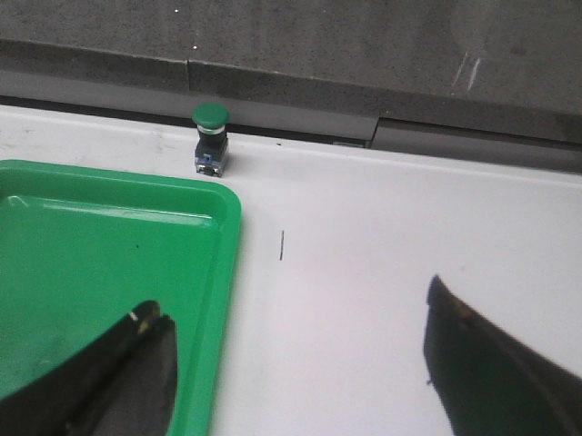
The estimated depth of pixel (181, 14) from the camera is 558mm.
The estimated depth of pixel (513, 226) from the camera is 519mm.
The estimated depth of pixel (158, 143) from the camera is 538mm.
